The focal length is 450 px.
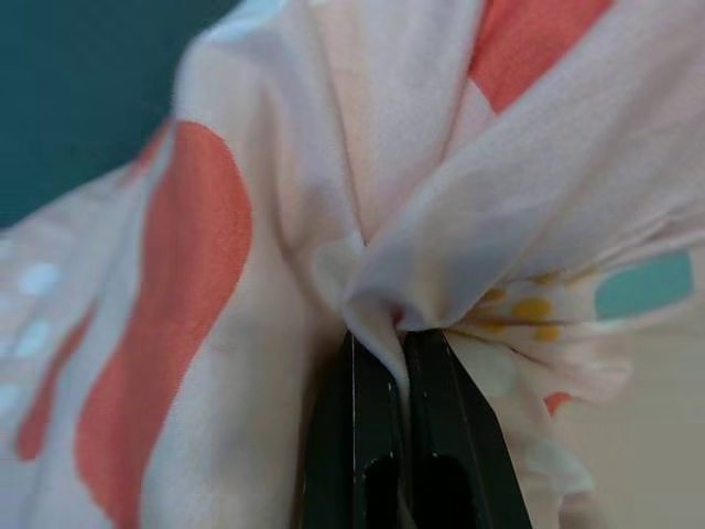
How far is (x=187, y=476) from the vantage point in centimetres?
6.1

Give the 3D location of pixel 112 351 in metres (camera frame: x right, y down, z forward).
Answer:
(-0.044, 0.017, 0.083)

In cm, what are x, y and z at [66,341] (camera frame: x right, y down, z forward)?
(-7.1, 2.0, 11.2)

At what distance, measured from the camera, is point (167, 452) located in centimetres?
6.3

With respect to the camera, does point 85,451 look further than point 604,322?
No

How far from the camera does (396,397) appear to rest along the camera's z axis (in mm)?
73

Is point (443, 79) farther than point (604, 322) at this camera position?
No

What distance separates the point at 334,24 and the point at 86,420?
0.277ft

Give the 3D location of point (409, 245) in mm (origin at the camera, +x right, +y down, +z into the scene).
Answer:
(9, -2, 73)

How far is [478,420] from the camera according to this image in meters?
0.070

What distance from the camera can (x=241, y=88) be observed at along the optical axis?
81mm

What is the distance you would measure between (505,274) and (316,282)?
0.036 m

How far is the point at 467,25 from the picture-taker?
0.247 ft

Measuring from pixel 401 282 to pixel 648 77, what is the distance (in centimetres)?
4.7

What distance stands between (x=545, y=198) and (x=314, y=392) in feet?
0.162

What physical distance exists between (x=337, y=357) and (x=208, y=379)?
0.92 inches

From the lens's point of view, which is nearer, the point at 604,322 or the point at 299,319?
the point at 299,319

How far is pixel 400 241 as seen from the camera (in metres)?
0.073

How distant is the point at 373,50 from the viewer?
0.082 m

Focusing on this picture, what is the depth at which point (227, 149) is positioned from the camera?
0.077 m

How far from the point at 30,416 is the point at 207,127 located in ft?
0.269
